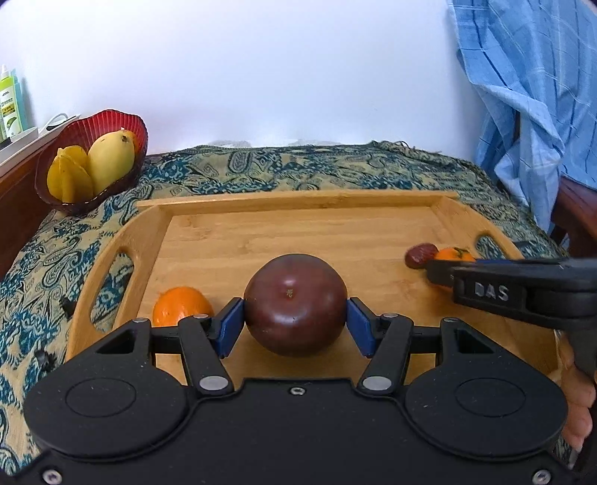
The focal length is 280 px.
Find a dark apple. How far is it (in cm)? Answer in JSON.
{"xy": [295, 299], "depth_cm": 13.5}
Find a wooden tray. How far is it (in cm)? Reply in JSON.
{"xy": [208, 243], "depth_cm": 24.9}
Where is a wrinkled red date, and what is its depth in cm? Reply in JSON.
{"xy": [415, 258], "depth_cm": 22.0}
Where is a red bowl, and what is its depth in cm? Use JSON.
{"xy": [84, 132], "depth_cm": 38.6}
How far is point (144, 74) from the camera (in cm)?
45.7
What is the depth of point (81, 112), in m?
0.468
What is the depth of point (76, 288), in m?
0.205
